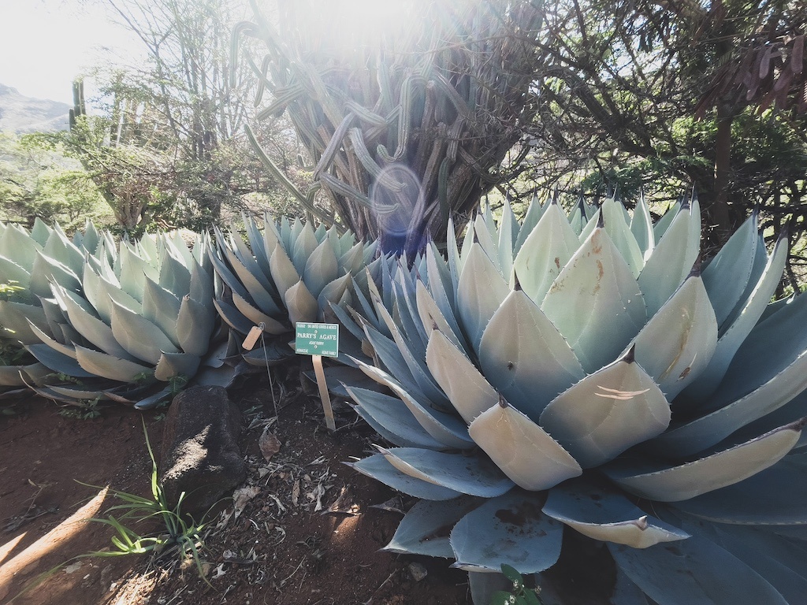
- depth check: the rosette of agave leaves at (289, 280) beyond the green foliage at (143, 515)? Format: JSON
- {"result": true}
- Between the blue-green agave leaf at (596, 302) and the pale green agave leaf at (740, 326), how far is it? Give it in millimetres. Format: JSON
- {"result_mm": 254}
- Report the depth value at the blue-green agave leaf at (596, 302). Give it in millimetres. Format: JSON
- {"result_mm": 814}
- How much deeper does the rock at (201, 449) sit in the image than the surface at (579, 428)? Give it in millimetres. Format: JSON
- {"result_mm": 405}
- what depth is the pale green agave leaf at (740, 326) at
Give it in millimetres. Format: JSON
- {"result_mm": 824}
